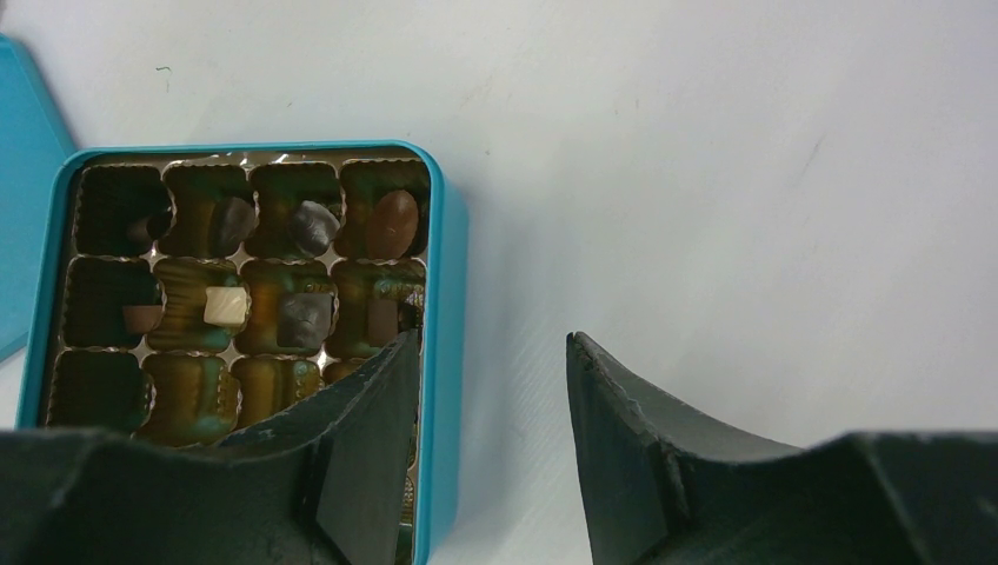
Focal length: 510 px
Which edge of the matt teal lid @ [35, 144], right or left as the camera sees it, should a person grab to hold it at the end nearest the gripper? right
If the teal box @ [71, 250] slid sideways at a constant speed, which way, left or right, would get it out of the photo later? right
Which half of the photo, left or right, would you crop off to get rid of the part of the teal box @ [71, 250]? left
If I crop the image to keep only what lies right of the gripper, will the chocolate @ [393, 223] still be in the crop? no
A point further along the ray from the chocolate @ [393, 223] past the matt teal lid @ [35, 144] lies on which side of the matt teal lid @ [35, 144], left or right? left
